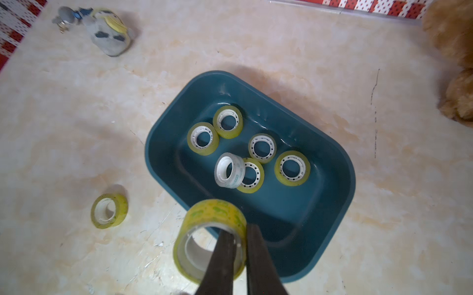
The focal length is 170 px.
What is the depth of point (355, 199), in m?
0.24
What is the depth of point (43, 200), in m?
0.29
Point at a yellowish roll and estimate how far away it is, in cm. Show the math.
Pixel: (109, 210)
Edge pixels: (91, 211), (127, 210)
Apparent size = sqrt((127 - 91)^2 + (211 - 210)^2) = 36 px
True size ≈ 5.4 cm
Depth = focal length * true size / apparent size = 170 * 5.4 / 36 = 25.5 cm
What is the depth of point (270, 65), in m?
0.32
